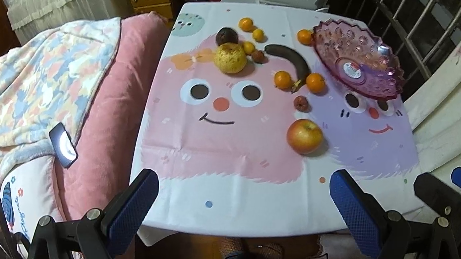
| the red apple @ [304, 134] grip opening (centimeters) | 6.1 |
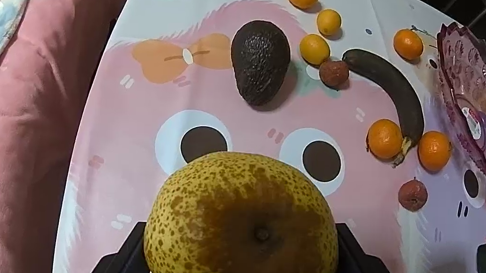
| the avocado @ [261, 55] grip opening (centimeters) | 5.4 |
